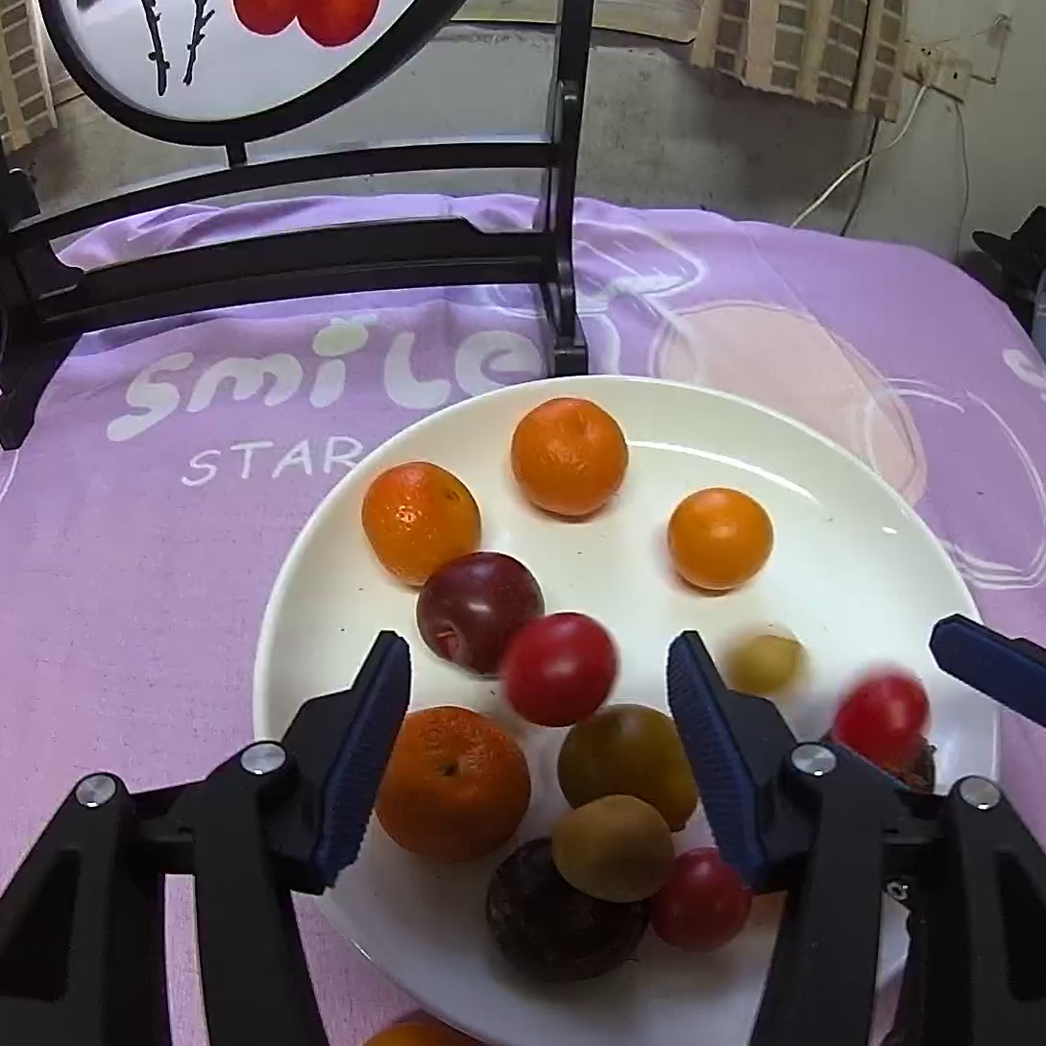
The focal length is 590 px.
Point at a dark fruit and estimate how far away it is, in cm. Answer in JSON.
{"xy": [478, 602], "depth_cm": 17.1}
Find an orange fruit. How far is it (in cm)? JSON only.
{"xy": [570, 446], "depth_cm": 21.8}
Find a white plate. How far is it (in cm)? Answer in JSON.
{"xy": [858, 576], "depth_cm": 22.2}
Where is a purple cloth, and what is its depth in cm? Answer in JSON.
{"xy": [41, 615], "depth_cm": 18.5}
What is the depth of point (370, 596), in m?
0.20
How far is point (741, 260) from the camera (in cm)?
38.1
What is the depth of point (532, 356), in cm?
30.7
